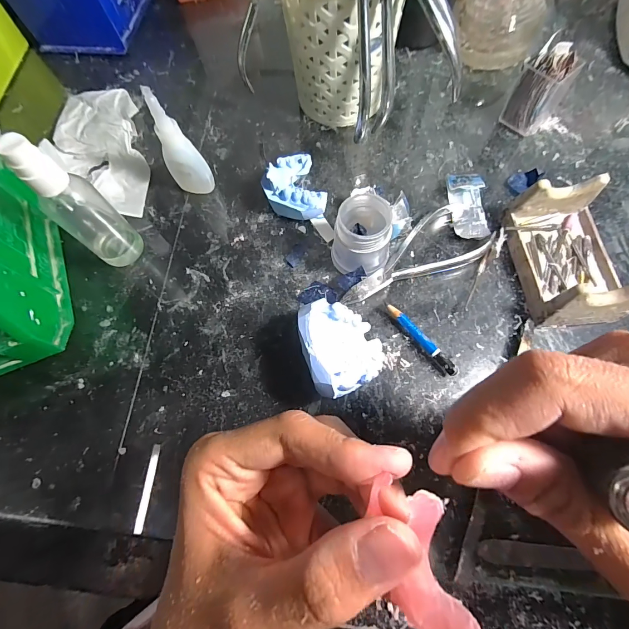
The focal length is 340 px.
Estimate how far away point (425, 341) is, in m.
0.237
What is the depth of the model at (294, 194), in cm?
27.7
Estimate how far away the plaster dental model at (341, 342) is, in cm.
22.5
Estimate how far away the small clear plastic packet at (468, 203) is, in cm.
27.3
